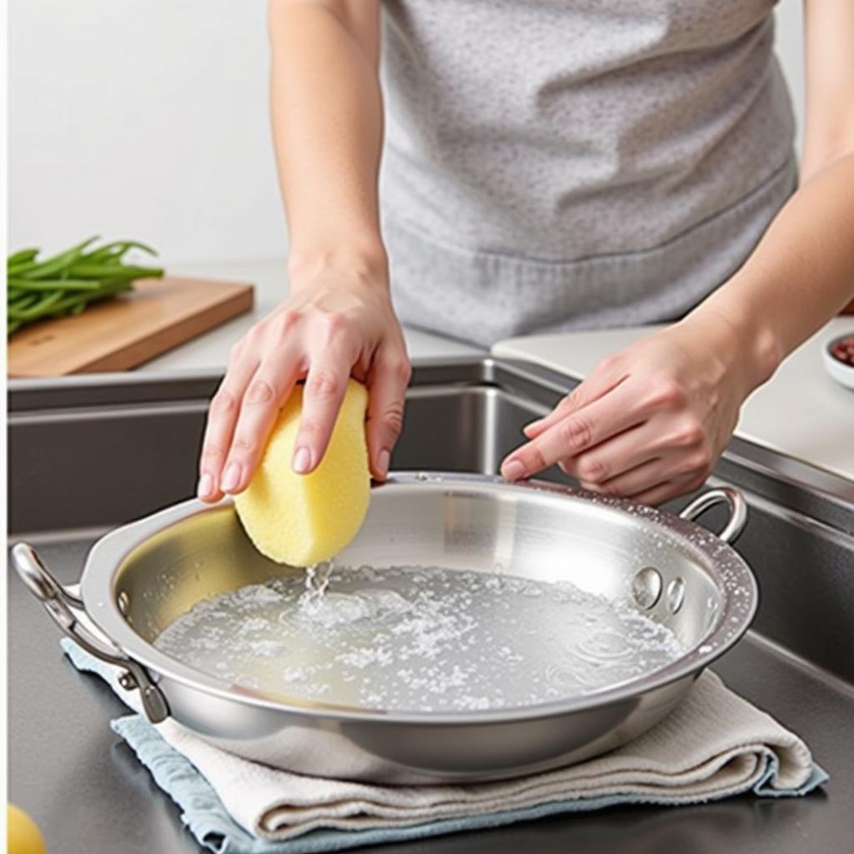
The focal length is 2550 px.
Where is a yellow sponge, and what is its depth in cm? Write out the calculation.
Location: (313, 495)
Endpoints: (275, 560), (359, 383)
Size in the image = √((359 - 275)² + (560 - 383)²) = 196 px
Actual size ≈ 10.6 cm
Depth = focal length × actual size / size in the image = 2550 × 10.6 / 196 = 137.9 cm
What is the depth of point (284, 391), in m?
1.390
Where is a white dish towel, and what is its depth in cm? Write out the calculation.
Location: (621, 774)
Endpoints: (150, 763), (811, 758)
Size in the image = √((811 - 150)² + (763 - 758)²) = 661 px
Actual size ≈ 32.6 cm
Depth = focal length × actual size / size in the image = 2550 × 32.6 / 661 = 125.8 cm
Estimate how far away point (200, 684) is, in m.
1.199
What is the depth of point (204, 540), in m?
1.434
